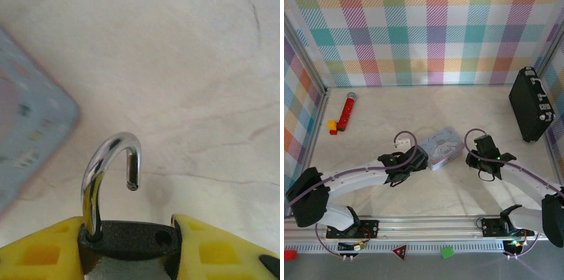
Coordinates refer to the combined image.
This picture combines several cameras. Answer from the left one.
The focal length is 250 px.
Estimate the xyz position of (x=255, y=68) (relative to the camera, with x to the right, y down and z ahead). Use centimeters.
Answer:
(5.9, -3.7, 12.9)

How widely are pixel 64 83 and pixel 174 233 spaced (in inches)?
4.71

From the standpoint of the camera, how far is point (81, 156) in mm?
155

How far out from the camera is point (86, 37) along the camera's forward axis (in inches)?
6.05

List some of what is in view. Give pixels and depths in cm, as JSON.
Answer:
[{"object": "padlock", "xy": [129, 240], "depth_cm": 7.7}]

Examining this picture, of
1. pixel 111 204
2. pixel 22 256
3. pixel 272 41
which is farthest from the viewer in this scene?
pixel 111 204

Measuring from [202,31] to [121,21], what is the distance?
4.9 cm

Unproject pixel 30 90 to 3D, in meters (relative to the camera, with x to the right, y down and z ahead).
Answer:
(-0.050, -0.023, 0.109)

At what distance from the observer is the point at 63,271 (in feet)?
0.205

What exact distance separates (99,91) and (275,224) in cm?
12.2

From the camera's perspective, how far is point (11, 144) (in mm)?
110

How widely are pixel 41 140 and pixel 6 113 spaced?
4.1 centimetres

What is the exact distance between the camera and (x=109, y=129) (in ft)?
0.492

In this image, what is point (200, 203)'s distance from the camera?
13.7 cm

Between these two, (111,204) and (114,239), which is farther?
(111,204)

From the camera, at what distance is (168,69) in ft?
0.462

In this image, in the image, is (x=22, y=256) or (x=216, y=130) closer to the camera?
(x=22, y=256)

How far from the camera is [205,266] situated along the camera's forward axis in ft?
0.202
